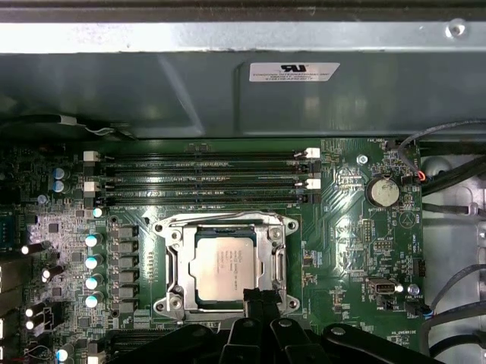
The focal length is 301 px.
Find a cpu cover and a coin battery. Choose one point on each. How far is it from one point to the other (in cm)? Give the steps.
Cpu cover: at (176, 266), depth ≈ 20.7 cm
Coin battery: at (381, 191), depth ≈ 21.1 cm
Difference in the image plane ≈ 15.2 cm
Depth difference = 21.1 - 20.7 = 0.4 cm
Distance = sqrt(difference in the image plane^2 + depth difference^2) = sqrt(15.2^2 + 0.4^2) = 15.2 cm
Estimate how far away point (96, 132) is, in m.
0.192
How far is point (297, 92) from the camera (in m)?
0.128
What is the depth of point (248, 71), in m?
0.105
